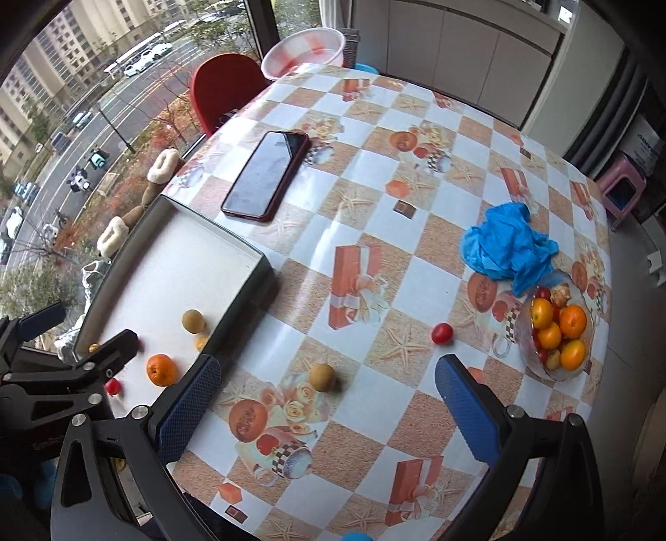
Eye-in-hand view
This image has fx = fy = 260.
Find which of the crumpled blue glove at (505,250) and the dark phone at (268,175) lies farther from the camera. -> The dark phone lies farther out.
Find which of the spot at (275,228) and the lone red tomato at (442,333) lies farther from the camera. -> The spot at (275,228) lies farther out.
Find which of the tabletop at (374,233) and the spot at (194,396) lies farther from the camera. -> The tabletop at (374,233) lies farther out.
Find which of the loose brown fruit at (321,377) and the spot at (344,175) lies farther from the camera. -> The spot at (344,175) lies farther out.
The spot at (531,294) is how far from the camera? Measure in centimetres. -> I'd say 20.9 centimetres.
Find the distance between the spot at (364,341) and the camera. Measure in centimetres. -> Around 25.4 centimetres.
